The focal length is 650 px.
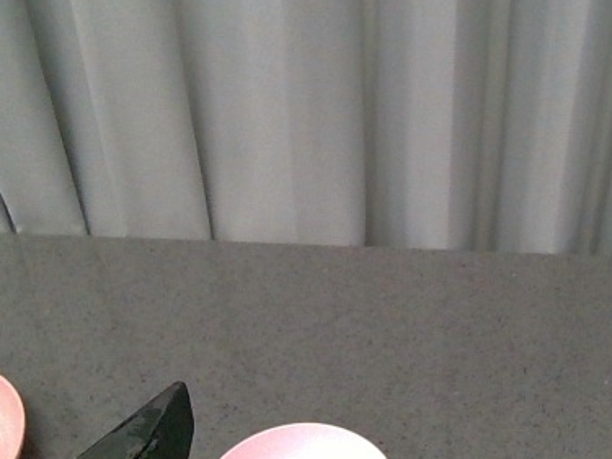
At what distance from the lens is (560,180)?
66.2 centimetres

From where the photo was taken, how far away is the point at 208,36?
65.5 cm

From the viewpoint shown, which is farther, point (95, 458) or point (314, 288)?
point (314, 288)

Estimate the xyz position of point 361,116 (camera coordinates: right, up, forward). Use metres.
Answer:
(0.058, 0.116, 0.674)

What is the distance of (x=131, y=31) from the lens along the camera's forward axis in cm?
63.4

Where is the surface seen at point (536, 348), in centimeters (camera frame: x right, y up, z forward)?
(20.1, -10.5, 54.6)

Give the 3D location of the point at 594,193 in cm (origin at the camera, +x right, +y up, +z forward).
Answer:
(32.5, 4.1, 69.9)

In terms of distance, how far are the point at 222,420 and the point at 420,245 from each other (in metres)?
0.33

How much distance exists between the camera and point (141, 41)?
2.098 feet

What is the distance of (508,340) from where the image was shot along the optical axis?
1.831 ft

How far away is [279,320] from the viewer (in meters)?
0.61

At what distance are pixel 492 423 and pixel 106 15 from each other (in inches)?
19.37

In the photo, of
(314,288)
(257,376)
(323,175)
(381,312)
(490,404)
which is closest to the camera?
(490,404)

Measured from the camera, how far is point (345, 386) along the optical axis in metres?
0.53

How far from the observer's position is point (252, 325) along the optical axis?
607mm

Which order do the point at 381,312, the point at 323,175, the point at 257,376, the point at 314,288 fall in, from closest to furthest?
1. the point at 257,376
2. the point at 381,312
3. the point at 314,288
4. the point at 323,175

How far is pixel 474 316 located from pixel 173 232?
355 mm

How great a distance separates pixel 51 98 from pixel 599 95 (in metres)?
0.57

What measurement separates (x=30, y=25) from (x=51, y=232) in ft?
0.76

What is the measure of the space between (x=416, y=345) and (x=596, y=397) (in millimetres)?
156

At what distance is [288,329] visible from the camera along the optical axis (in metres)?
0.60
